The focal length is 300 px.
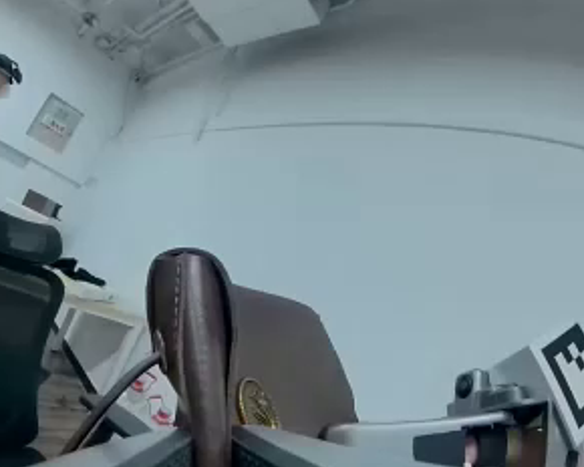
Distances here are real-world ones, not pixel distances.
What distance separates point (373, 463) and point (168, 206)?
6.968 feet

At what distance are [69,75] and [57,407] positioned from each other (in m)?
3.370

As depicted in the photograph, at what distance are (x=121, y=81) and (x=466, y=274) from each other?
12.888 ft

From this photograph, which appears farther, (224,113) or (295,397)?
(224,113)

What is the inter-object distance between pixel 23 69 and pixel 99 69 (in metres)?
0.883

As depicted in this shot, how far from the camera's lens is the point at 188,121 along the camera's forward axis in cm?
241.2

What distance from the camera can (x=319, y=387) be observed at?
0.512 ft

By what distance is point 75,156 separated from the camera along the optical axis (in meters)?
2.873

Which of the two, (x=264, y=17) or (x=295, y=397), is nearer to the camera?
(x=295, y=397)

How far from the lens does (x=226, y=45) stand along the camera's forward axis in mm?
2235

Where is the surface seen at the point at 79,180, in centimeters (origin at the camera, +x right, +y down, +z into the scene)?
(-238.6, -70.6, 295.2)

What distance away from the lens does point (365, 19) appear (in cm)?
196.7

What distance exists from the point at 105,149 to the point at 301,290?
10.233 ft

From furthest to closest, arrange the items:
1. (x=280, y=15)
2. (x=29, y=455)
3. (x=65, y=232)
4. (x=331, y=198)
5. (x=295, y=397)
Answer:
(x=65, y=232)
(x=280, y=15)
(x=331, y=198)
(x=29, y=455)
(x=295, y=397)

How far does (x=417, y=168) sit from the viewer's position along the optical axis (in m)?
1.308

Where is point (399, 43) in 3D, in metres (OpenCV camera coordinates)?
(0.665, -1.102, 1.710)

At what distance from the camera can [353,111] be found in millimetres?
1622

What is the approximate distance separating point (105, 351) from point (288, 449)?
6.848 feet

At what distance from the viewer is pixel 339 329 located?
113.2 centimetres

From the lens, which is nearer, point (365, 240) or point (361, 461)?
point (361, 461)

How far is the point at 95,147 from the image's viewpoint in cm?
305.2

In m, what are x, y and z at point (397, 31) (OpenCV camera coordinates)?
(0.687, -1.223, 1.764)

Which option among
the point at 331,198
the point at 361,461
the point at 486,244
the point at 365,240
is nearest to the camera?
the point at 361,461
